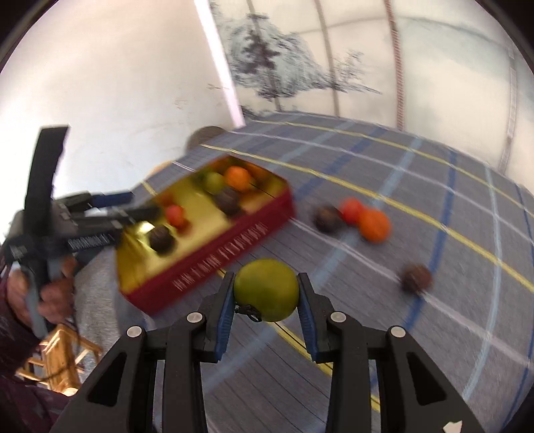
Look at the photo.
is the green fruit located at (266, 284) over 1 centimeter wide
Answer:
Yes
So how far away from us is the green fruit located at (266, 284) in this picture, in centimetres?
Answer:
About 9.8 centimeters
What's the range from the camera to the red fruit located at (351, 209), in centimetres?
Answer:
About 22.3 centimeters
What distance is the dark fruit located at (327, 218) from the camera at, in centimetres?
Answer:
About 22.7 centimeters
